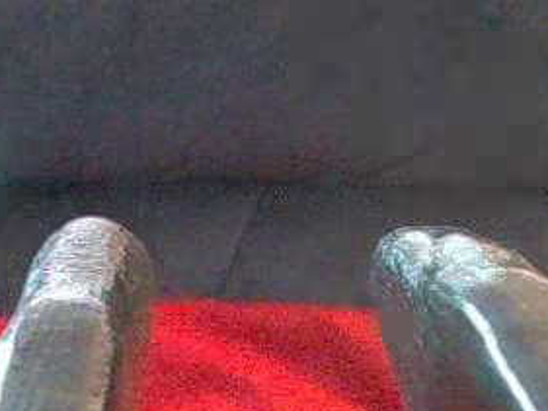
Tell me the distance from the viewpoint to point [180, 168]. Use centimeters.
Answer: 46.3 cm
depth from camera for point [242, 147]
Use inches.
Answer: 17.7 in
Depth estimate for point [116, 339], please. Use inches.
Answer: 2.7 in
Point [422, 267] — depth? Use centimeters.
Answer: 8.9 cm
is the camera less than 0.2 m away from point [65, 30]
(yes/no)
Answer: no
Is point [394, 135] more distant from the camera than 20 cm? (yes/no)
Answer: yes
